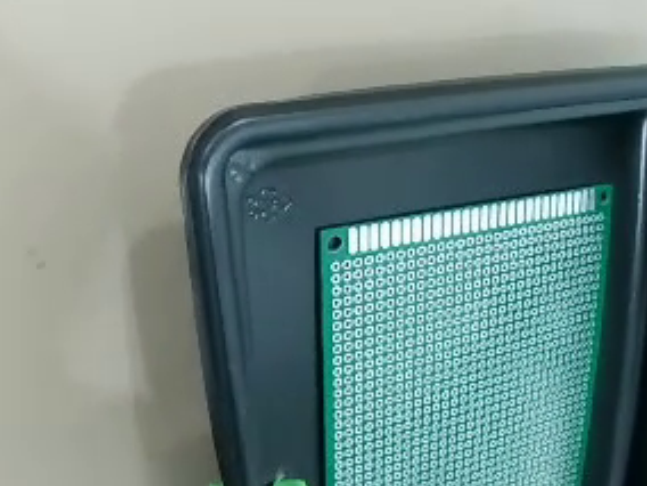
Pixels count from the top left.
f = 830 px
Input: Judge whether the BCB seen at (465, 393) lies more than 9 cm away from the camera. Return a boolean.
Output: true
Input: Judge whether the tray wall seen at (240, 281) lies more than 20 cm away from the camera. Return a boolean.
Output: false
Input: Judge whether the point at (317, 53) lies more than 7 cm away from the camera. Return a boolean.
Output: true
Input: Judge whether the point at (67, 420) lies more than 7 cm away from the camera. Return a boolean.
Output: true
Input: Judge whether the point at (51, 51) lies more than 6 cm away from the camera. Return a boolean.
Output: true
